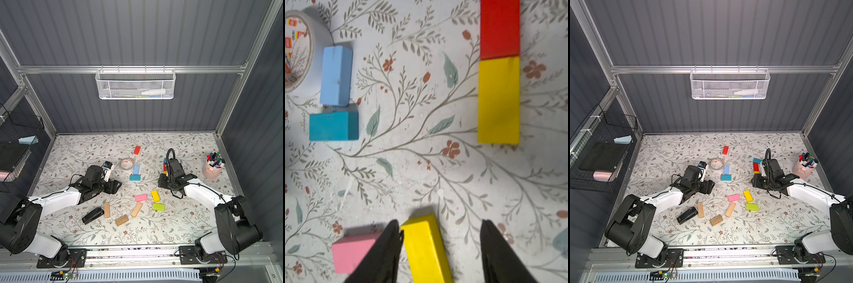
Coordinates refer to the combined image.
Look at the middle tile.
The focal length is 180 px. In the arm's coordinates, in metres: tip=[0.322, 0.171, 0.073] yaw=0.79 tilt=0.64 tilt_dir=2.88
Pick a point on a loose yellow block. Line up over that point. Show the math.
Loose yellow block: at (426, 250)
Where the gripper would land: (469, 196)
Gap right in the picture ≈ -0.034 m
Gap up in the picture ≈ -0.042 m
Picture right, in the arm's axes = (cos(yaw), sin(yaw)) = (cos(0.79), sin(0.79)) = (0.704, 0.710)
Picture up, in the arm's axes = (-sin(yaw), cos(yaw)) = (-0.710, 0.704)
Move = gap right × picture right + gap up × picture up = -0.034 × (0.704, 0.710) + (-0.042) × (-0.710, 0.704) = (0.006, -0.054) m
Goal = tip + move = (0.322, 0.171) + (0.006, -0.054) = (0.328, 0.117) m
Length of the move = √(0.006² + (-0.054)²) = 0.054 m
Lined up before moving (within 0.02 m)? 0.054 ≥ 0.02, so no
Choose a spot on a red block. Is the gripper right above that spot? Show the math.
Red block: at (499, 19)
Where the gripper would land: (469, 196)
Gap right in the picture ≈ 0.028 m
Gap up in the picture ≈ 0.132 m
Picture right, in the arm's axes = (cos(yaw), sin(yaw)) = (cos(0.79), sin(0.79)) = (0.704, 0.710)
Picture up, in the arm's axes = (-sin(yaw), cos(yaw)) = (-0.710, 0.704)
Move = gap right × picture right + gap up × picture up = 0.028 × (0.704, 0.710) + 0.132 × (-0.710, 0.704) = (-0.074, 0.113) m
Goal = tip + move = (0.322, 0.171) + (-0.074, 0.113) = (0.248, 0.284) m
Length of the move = √((-0.074)² + 0.113²) = 0.135 m
Lined up (within 0.02 m)? 0.135 ≥ 0.02, so no
